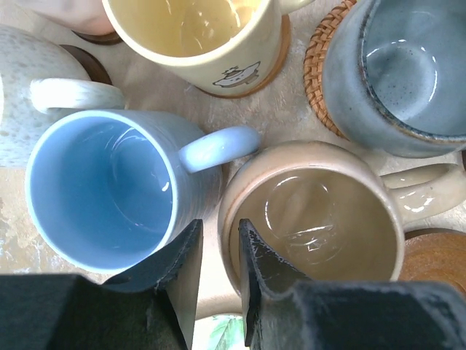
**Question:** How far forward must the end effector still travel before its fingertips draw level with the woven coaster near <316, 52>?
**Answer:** Approximately 0.123 m.

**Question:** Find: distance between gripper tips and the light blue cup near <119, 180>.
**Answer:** Approximately 0.123 m.

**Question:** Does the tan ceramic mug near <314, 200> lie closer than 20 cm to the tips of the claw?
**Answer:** Yes.

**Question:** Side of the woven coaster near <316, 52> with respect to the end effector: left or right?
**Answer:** Right.

